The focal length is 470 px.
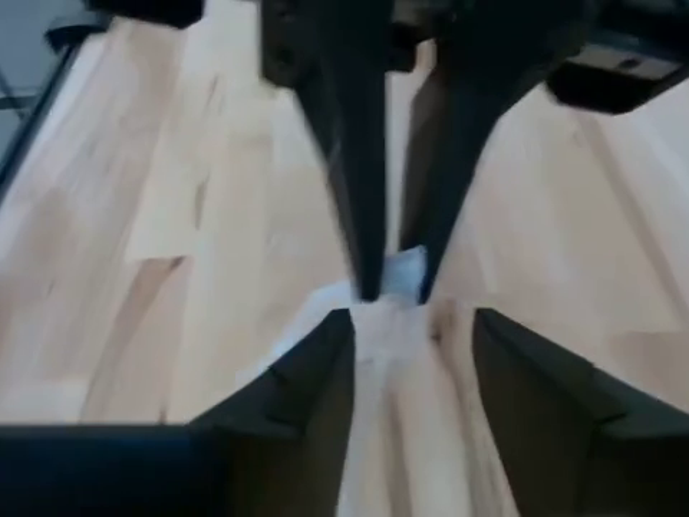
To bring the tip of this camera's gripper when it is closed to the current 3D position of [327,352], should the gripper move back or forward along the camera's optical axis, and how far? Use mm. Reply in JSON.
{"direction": "back", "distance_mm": 28}

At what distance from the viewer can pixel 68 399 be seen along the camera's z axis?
9.54 inches

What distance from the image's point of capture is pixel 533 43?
0.11 meters

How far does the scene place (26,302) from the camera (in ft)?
0.92

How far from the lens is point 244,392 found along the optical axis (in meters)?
0.07

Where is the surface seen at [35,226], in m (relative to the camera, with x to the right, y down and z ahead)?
(-0.203, -0.021, 0.315)

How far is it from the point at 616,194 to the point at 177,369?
0.28 m

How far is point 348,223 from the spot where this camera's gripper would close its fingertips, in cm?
3.1

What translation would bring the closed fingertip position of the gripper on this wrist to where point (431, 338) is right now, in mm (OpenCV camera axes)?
(29, 24, 134)

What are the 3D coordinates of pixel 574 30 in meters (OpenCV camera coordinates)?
(0.057, -0.056, 0.110)

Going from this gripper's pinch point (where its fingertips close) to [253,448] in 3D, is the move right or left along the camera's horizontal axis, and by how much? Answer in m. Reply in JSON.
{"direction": "left", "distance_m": 0.025}

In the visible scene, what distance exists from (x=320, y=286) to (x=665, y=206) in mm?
219

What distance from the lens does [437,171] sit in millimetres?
112

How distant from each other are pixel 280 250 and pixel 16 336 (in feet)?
0.50

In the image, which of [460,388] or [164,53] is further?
[164,53]

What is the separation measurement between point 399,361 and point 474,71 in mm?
160

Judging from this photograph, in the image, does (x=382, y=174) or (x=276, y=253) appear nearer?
(x=382, y=174)

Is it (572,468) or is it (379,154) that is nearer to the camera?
(572,468)

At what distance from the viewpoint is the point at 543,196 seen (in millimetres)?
290

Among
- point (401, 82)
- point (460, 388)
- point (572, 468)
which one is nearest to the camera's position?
point (572, 468)

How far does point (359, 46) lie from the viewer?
10.6 centimetres

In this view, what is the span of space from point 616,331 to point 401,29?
0.623ft

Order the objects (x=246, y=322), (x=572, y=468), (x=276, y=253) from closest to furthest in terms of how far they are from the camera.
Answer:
(x=572, y=468) → (x=246, y=322) → (x=276, y=253)

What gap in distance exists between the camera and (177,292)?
27.4 centimetres

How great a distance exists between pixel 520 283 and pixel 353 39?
190mm

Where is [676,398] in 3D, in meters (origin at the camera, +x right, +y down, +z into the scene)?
(0.158, 0.067, 0.211)

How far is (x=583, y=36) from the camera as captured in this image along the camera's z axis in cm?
11.3
